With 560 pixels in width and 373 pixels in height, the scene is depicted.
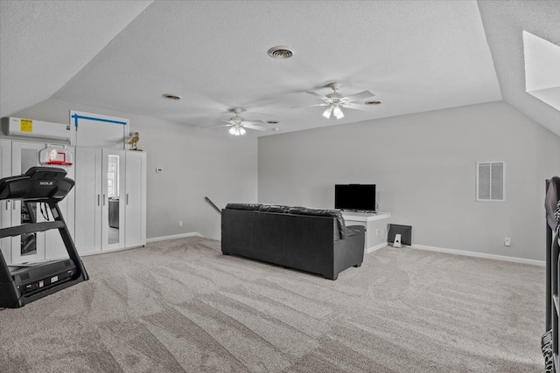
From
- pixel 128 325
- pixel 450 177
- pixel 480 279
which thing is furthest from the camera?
pixel 450 177

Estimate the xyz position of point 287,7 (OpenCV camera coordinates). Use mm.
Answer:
(58, -1407, 2381)

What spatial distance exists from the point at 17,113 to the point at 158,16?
151 inches

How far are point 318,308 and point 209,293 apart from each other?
119cm

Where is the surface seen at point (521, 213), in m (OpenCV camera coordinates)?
(3.80, 0.43, 4.77)

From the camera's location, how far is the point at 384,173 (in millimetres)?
6293

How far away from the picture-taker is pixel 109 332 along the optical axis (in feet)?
7.96

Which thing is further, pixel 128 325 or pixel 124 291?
pixel 124 291

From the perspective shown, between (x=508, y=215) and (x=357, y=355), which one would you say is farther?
(x=508, y=215)

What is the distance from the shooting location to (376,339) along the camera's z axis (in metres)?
2.35

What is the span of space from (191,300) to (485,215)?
485 centimetres

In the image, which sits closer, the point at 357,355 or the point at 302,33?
the point at 357,355

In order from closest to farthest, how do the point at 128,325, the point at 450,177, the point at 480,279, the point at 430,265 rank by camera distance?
the point at 128,325 < the point at 480,279 < the point at 430,265 < the point at 450,177

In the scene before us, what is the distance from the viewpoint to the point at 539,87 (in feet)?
10.9

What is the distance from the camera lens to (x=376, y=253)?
5.34m

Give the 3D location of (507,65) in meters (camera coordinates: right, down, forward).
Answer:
(2.40, -1.29, 3.21)

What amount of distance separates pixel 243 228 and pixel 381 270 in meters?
2.13

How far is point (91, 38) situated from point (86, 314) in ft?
7.92

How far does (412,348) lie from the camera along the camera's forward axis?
223 cm

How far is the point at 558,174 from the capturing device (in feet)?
14.5

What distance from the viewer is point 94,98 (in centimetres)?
493

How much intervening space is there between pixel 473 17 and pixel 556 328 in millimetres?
2342

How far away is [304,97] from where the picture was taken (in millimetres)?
4871
